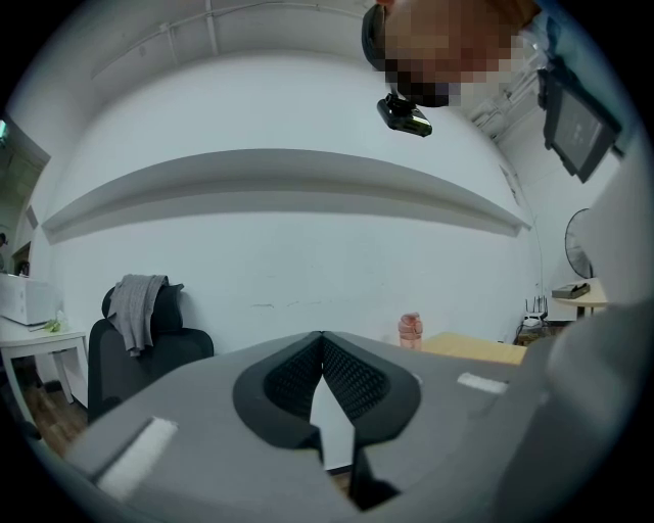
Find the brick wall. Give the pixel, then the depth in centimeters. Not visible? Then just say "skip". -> skip
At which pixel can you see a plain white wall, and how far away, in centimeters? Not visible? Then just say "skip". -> column 306, row 255, 56.2 cm
